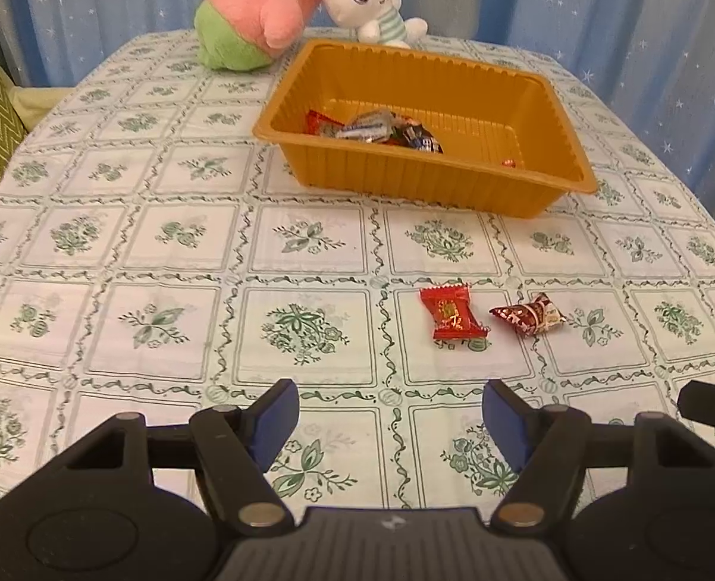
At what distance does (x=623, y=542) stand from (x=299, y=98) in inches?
15.88

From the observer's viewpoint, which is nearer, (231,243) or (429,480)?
(429,480)

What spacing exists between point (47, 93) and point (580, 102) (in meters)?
1.23

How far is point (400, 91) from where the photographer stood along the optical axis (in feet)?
1.48

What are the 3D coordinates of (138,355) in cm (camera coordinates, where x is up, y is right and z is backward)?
(-4.1, -13.7, -25.2)

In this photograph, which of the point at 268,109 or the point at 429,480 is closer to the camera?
the point at 429,480

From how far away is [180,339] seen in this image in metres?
0.26

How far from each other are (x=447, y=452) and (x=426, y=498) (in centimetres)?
3.0

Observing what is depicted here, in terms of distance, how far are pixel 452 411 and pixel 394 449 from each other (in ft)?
0.14

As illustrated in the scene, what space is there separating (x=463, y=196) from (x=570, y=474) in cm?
30.6

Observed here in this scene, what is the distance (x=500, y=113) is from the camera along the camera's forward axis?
45.2cm

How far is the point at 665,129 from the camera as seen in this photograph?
76.6 centimetres

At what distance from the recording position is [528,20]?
710 mm

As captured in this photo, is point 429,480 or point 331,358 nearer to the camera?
point 429,480

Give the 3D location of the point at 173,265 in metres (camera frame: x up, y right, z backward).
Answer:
(0.017, -0.133, -0.301)

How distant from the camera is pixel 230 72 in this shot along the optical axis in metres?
0.52

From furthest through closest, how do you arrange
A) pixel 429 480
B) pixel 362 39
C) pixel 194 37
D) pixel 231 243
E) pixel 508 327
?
1. pixel 194 37
2. pixel 362 39
3. pixel 231 243
4. pixel 508 327
5. pixel 429 480

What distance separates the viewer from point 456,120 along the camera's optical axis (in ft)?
1.51

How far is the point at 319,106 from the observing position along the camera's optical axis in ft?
1.43

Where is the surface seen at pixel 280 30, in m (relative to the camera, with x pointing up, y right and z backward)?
(0.291, -0.092, -0.433)

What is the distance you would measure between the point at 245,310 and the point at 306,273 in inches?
2.00

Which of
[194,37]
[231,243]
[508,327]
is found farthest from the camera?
[194,37]

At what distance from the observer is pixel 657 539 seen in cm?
4.6
